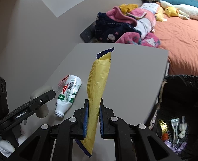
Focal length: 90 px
**If I'm looking through this camera, how far away is the grey table located at (138, 74), in inches?**
I'd estimate 8.9 in.

**Estimate depth: the yellow wrapper located at (98, 83). [inches]**
It's about 4.3 in away.

**Could you check which is nearer to the camera, the spot at pixel (56, 96) or the spot at pixel (73, 24)?**
The spot at pixel (56, 96) is in front.

**What's the camera's distance to the spot at pixel (49, 92), in inches?**
About 6.8 in.

**Estimate the distance from the camera to the spot at pixel (82, 145). [inches]**
Estimated at 3.4 in.

